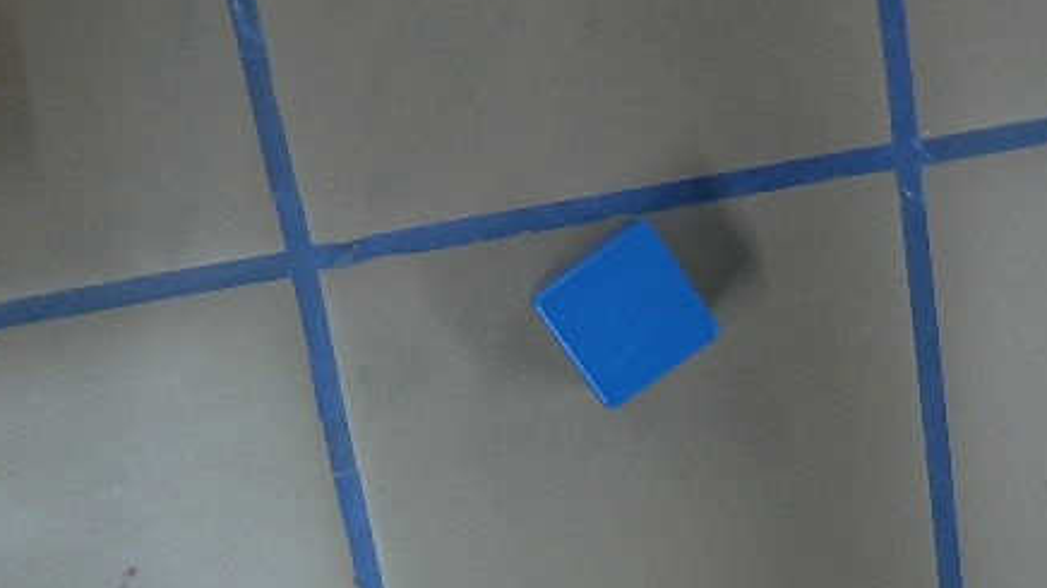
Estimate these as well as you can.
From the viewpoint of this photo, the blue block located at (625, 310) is 39.0 centimeters away.
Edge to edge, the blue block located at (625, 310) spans 4.8 centimeters.
